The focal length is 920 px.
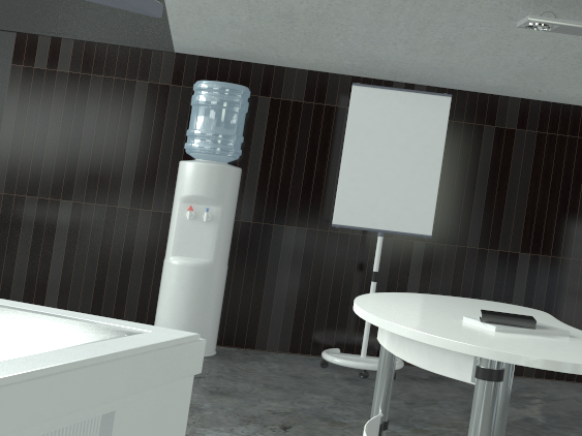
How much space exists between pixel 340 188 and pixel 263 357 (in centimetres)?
125

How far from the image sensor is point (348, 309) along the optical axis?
6.45 metres

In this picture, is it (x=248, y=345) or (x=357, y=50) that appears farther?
(x=248, y=345)

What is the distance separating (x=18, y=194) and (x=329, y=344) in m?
2.36

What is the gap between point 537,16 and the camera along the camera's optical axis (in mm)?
4496

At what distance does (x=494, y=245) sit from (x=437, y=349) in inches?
147

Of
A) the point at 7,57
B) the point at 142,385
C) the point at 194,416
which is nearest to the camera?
the point at 142,385

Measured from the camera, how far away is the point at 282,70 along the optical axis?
638 centimetres

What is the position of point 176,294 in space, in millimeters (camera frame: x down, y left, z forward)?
(490, 730, 5927)

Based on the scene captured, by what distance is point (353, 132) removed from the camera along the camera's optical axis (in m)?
6.03

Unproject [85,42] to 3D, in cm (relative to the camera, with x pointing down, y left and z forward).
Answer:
(-120, 141, 632)

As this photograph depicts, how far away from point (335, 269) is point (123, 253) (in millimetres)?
1462

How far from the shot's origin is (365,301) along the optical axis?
11.4 ft

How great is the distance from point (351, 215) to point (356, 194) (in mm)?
139

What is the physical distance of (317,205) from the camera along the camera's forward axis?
6407 millimetres

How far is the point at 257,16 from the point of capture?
5420mm

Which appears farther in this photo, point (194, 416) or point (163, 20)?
point (163, 20)

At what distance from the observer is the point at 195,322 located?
234 inches

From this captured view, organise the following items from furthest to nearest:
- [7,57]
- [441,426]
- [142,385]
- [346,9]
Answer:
1. [7,57]
2. [346,9]
3. [441,426]
4. [142,385]

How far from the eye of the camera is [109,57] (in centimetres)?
632

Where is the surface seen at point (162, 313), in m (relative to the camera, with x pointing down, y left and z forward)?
(0.61, 0.82, 5.98)

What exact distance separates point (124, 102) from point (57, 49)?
580mm

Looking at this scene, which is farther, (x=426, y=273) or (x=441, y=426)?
(x=426, y=273)
